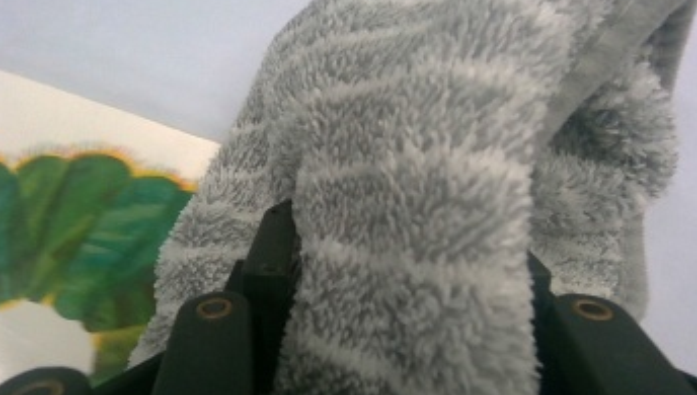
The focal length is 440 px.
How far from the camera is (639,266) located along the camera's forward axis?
105mm

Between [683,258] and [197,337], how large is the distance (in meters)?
0.142

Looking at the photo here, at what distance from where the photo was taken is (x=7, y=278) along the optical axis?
0.371 feet

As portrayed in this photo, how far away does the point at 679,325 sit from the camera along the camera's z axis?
127mm

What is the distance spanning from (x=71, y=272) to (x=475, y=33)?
0.113 meters

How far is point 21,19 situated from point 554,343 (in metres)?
0.203

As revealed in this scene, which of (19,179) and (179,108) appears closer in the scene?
(19,179)

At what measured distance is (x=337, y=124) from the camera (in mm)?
77

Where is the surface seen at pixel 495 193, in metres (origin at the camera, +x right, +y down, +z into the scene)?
(0.019, 0.000, 0.056)

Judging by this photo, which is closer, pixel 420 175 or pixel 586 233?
pixel 420 175

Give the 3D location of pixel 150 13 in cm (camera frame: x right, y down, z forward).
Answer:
(-7.4, -6.9, 16.5)

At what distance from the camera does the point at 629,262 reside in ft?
0.340

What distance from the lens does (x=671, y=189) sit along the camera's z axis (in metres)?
0.142

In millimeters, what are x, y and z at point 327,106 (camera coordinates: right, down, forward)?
(-4, -16, 80)

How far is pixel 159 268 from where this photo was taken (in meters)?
0.097

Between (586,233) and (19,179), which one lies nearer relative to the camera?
(586,233)

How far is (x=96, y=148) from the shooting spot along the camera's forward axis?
0.418 ft

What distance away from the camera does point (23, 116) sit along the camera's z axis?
0.130 m

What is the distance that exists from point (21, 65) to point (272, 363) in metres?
0.154

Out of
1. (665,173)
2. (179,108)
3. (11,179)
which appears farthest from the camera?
(179,108)

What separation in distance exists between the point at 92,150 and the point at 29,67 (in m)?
0.059

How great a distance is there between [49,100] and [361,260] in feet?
0.398

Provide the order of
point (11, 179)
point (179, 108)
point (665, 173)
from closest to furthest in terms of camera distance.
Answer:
point (665, 173) < point (11, 179) < point (179, 108)
